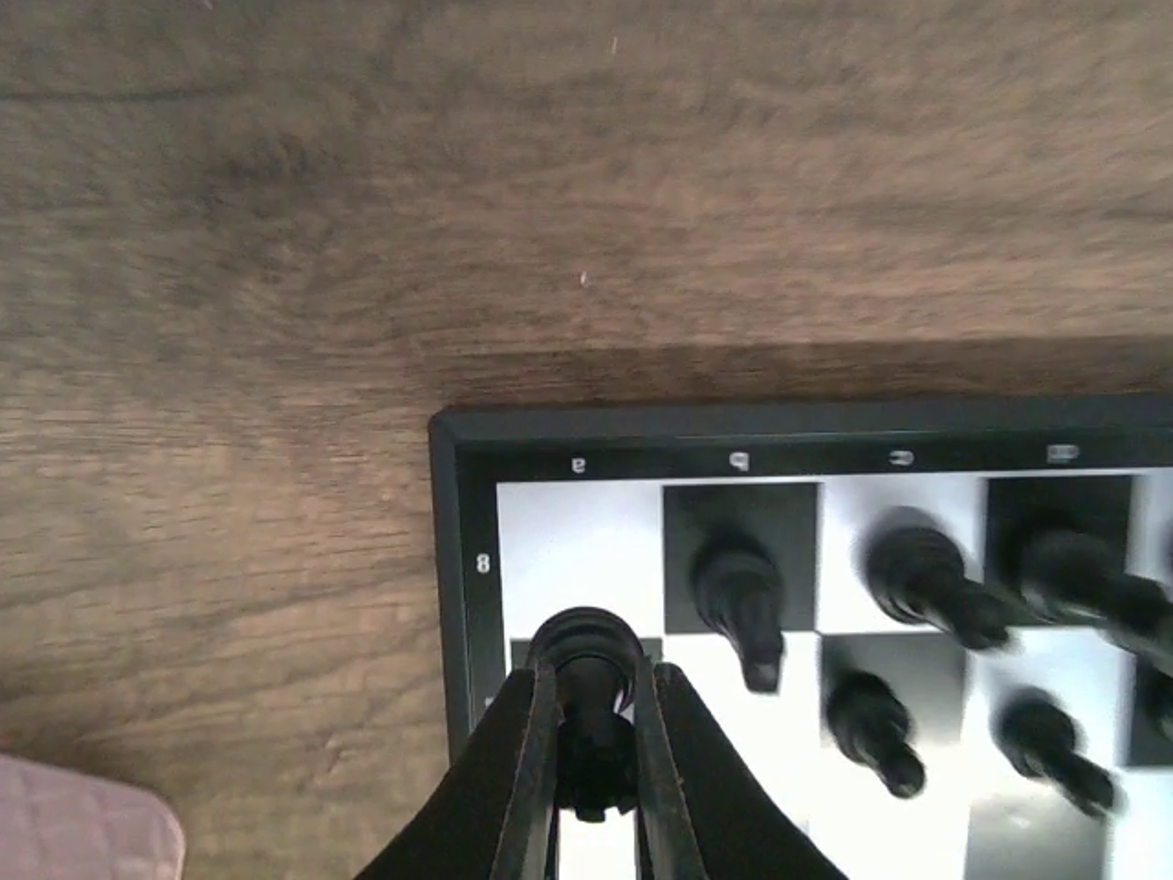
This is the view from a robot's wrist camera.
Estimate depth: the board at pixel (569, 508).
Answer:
14.5 centimetres
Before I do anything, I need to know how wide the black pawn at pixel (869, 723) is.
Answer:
1.5 centimetres
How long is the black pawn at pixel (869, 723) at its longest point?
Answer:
2.6 centimetres
